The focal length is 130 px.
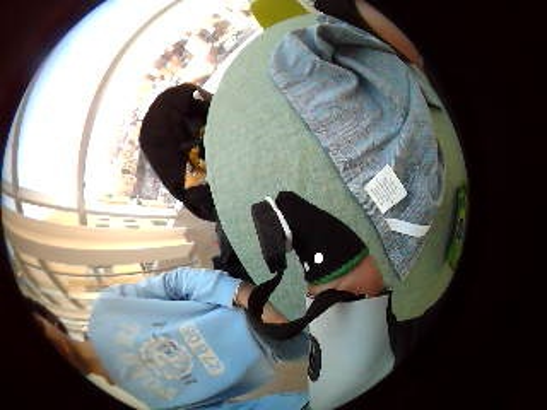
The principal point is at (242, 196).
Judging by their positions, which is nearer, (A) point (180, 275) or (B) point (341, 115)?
(B) point (341, 115)

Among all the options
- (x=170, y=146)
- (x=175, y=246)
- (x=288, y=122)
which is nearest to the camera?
(x=288, y=122)

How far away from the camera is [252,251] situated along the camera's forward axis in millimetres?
193

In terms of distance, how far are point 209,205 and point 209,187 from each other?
82mm

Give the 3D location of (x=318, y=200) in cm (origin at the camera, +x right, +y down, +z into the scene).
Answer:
(9.2, 0.6, 14.7)

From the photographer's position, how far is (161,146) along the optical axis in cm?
49.3

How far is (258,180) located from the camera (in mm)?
198

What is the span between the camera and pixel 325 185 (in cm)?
14.3

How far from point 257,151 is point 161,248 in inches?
53.48

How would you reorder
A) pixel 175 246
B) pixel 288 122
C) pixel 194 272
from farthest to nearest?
pixel 175 246 > pixel 194 272 > pixel 288 122

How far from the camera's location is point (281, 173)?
0.179 meters

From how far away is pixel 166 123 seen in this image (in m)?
0.483

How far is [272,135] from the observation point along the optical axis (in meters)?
0.192

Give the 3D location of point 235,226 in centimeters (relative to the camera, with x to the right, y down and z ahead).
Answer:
(-1.3, 5.0, 21.6)

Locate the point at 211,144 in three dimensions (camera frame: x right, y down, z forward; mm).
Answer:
(-71, -116, 282)

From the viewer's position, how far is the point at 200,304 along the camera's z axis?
0.886ft

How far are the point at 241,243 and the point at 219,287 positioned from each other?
6.98 inches

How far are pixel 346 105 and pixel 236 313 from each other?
44.5cm

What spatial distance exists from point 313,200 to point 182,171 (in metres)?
0.530

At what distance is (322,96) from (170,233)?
5.501 feet

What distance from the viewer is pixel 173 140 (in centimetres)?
50.7

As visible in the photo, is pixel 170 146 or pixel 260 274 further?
pixel 170 146
